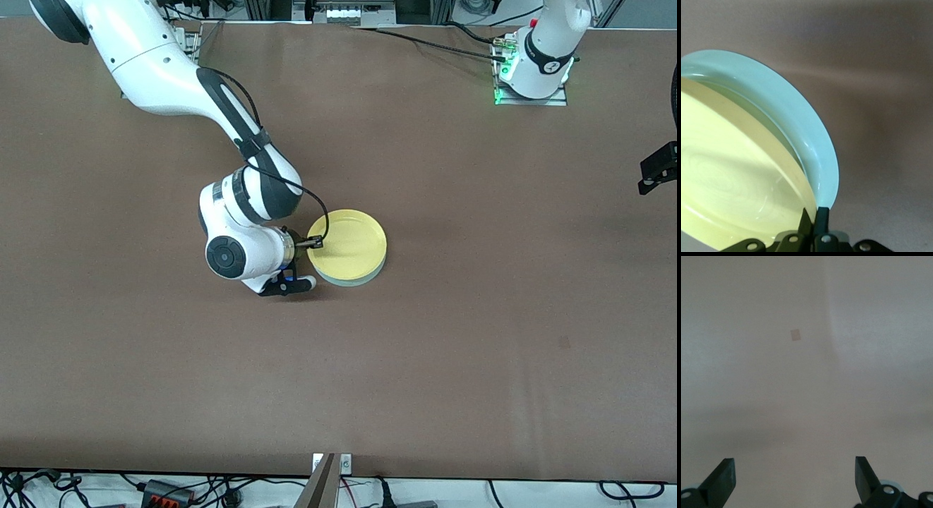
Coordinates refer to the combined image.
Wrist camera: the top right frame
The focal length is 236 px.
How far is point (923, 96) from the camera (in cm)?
13.3
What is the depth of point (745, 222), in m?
0.21
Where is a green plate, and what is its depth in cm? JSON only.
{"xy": [789, 119], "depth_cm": 14.8}
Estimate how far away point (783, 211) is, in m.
0.18
